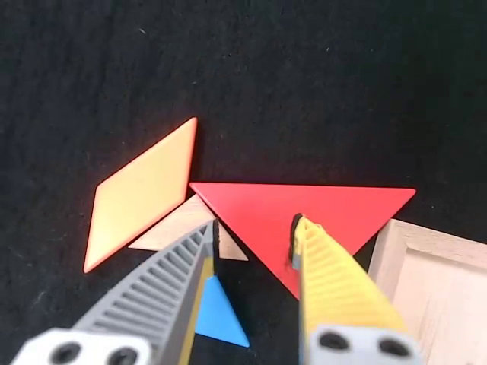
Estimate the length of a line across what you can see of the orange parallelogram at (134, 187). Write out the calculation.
Real size ~ 2.5 cm
Opposite edges: (121, 169), (158, 220)
Size in the image = sqrt((158 - 121)**2 + (220 - 169)**2) = 63 px
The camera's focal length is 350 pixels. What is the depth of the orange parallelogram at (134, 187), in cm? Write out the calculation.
Distance = focal length * real size / size in the image = 350 * 2.5 / 63 = 13.9 cm
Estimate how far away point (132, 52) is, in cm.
14.6
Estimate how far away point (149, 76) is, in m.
0.146
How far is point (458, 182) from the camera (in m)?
0.153
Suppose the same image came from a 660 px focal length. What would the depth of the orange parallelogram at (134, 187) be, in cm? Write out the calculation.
Distance = focal length * real size / size in the image = 660 * 2.5 / 63 = 26.2 cm
